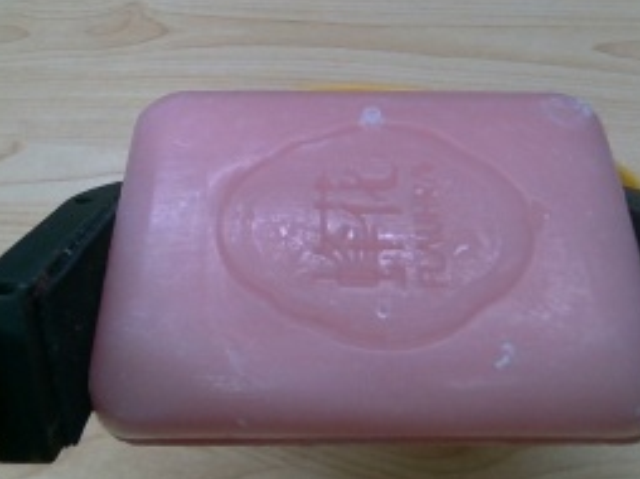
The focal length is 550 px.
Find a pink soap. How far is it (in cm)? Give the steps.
Pixel: (379, 268)
Endpoints: (379, 94), (379, 439)
Size in the image = 439 - 94 = 345 px
Real size ≈ 4.7 cm
Depth = focal length * real size / size in the image = 550 * 4.7 / 345 = 7.5 cm
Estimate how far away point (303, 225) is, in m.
0.073
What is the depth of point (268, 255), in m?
0.071
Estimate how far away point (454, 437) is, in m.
0.066
